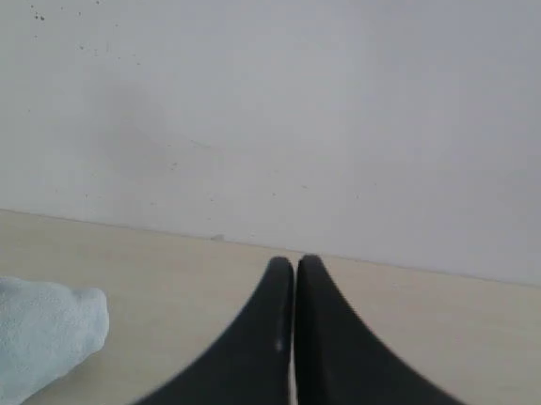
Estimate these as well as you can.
Quick check: fingertips to the towel near (41, 331), along the approach axis, how far?
a) 1 inch
b) 2 inches
c) 4 inches
d) 8 inches
d) 8 inches

Report the towel near (41, 331)'s offset above or below the gripper's aim line in the gripper's own frame.
a) up: 7 inches
b) down: 7 inches
b) down: 7 inches

Is the towel near (41, 331) on the gripper's right or left side?
a) right
b) left
b) left

